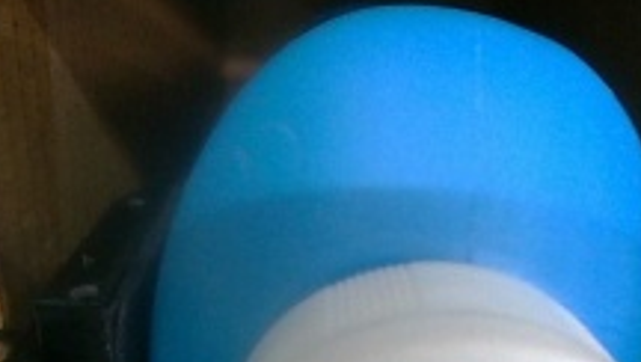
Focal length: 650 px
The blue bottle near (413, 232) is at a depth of 6 centimeters.
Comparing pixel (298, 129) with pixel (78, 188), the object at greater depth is pixel (78, 188).
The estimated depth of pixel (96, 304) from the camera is 6 centimeters.
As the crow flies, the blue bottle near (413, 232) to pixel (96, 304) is 3 centimeters.
